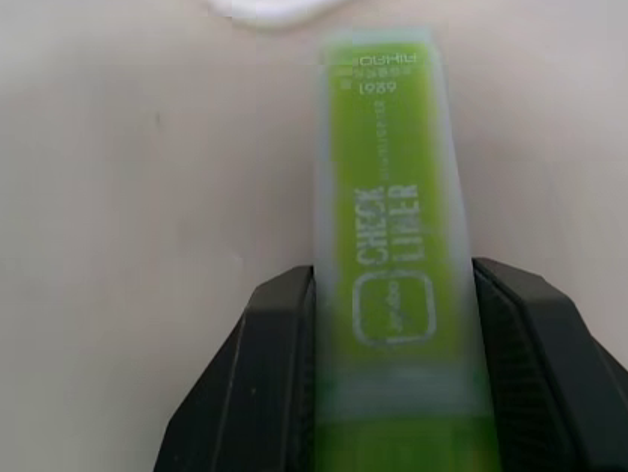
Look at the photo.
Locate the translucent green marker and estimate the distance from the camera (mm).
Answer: [390, 242], 91 mm
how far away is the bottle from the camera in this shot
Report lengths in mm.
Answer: not in the image
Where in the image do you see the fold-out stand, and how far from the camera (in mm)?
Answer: not in frame
